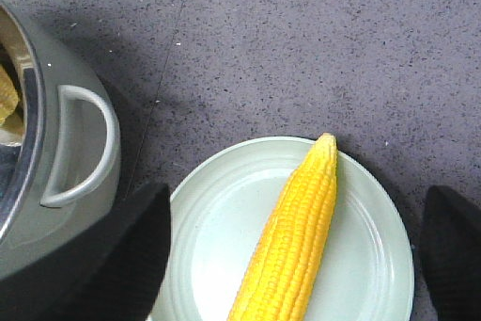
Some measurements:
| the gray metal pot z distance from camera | 27.8 cm |
